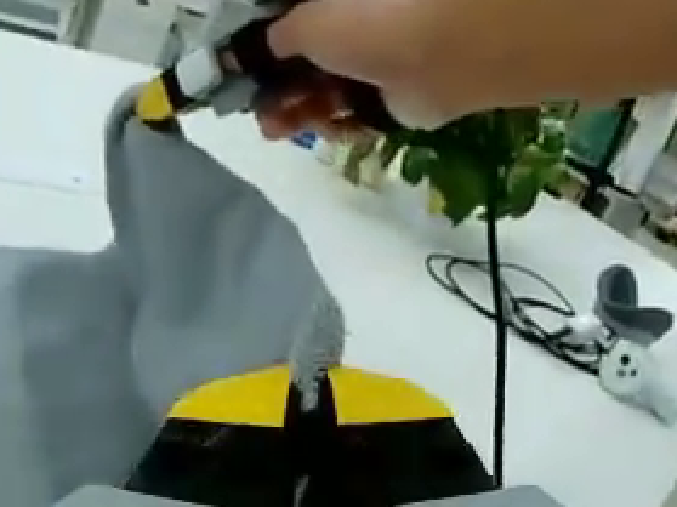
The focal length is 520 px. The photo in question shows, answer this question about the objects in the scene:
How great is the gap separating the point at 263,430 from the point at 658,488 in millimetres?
538

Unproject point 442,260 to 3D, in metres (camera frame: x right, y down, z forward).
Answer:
(0.158, 0.014, 0.783)

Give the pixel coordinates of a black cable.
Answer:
(505, 285)

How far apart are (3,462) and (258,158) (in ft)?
2.22

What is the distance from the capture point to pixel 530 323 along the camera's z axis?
0.67 meters

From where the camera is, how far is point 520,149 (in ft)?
2.41

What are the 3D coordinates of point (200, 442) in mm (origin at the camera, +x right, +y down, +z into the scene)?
(-24, 35, 86)

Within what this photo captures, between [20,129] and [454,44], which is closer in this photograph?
[454,44]

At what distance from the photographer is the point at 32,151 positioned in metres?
0.51

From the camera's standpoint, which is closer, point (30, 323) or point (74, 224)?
point (30, 323)

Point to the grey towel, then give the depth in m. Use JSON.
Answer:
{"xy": [8, 345], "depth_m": 0.294}

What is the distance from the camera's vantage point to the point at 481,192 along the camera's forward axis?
72.7cm

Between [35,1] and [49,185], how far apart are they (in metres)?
2.26

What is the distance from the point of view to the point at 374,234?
763 millimetres

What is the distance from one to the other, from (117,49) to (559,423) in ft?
8.83

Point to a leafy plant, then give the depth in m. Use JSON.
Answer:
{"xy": [488, 156], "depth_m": 0.722}

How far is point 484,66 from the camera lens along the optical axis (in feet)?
0.58

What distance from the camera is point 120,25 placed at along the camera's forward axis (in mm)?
2345

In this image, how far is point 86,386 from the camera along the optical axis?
0.30m

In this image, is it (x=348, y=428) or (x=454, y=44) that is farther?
(x=454, y=44)
